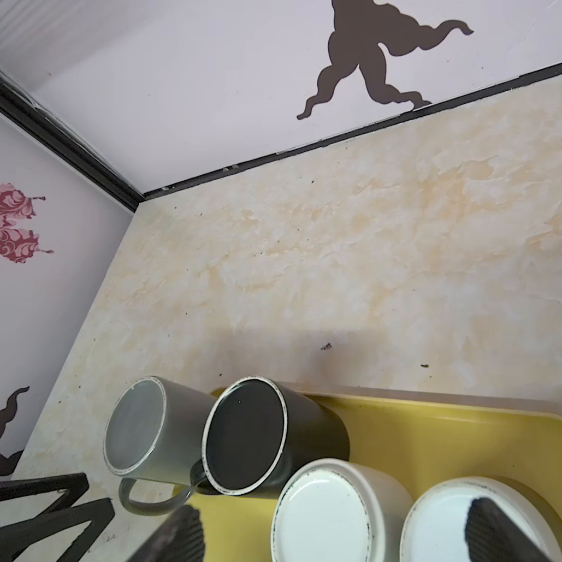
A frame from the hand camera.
- Judged from the camera's view, is the sentence 'the black mug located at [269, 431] is not on the gripper's left' true or false?
= false
- For 'the gripper does not have the black mug on its ___ side' to be inaccurate in the camera view, which word goes in the blank, left or right?
= left
